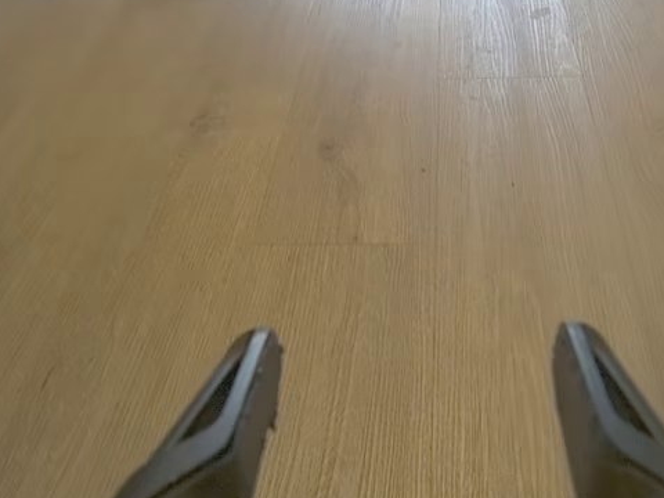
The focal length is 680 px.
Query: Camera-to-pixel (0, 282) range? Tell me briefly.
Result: The depth is 71.2 cm.
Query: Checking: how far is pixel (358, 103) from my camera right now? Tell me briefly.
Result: I'd estimate 85.1 cm.
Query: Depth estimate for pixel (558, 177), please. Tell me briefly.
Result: Depth: 70.2 cm.
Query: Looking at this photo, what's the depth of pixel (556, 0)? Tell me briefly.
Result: I'd say 96.9 cm.
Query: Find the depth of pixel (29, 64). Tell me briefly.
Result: Depth: 103.2 cm.
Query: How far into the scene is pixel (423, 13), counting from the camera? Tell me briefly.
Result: 99.6 cm, roughly.
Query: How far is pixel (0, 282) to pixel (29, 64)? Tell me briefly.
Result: I'd say 45.2 cm.
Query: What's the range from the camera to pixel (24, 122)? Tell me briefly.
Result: 92.2 cm.
